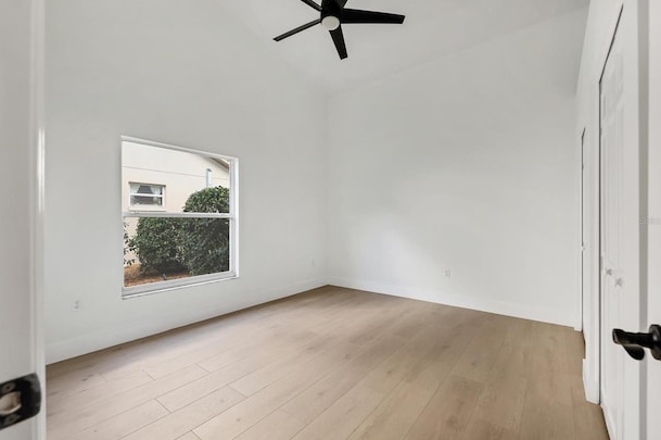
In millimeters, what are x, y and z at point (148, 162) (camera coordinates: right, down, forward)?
(-1990, -627, 3171)

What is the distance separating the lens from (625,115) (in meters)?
0.87

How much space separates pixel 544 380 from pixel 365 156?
3770mm

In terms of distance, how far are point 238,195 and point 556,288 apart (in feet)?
13.5

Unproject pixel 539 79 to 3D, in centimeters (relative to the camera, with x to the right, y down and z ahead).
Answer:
(252, -168, 349)

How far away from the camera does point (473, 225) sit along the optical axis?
397 centimetres

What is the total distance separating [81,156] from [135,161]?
47cm

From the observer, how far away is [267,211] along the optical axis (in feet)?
14.3

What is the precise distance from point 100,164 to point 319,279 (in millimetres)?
3616

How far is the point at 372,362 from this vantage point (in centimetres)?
254

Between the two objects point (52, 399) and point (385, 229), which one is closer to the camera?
point (52, 399)

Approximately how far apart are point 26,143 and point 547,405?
2779mm

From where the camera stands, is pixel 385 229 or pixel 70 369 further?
pixel 385 229

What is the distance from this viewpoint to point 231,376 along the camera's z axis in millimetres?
2303

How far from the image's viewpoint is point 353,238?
515cm

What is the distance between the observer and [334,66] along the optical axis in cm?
463

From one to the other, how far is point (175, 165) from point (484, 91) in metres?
4.06

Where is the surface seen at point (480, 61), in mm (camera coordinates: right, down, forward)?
(2009, -2126, 3896)

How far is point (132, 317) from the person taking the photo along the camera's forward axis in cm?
297

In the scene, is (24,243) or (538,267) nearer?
(24,243)

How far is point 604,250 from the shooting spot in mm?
1785

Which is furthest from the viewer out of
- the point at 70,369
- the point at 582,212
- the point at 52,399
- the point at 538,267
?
the point at 538,267

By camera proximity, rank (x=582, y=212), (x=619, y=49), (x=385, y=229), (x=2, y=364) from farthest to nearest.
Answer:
(x=385, y=229) → (x=582, y=212) → (x=619, y=49) → (x=2, y=364)
